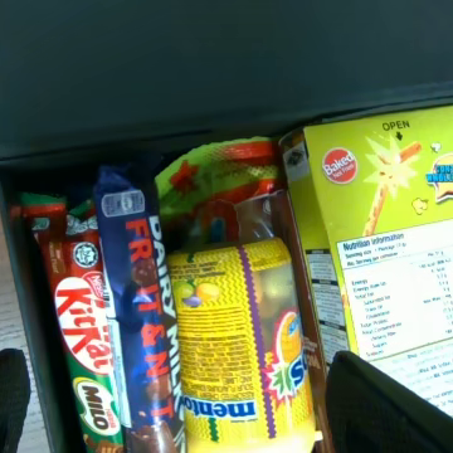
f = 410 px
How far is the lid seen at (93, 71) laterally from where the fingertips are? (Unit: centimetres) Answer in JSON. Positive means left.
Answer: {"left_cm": 2.8}
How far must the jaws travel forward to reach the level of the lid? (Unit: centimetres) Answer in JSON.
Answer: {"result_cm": 8.3}
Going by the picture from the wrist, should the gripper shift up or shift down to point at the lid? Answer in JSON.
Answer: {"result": "up"}
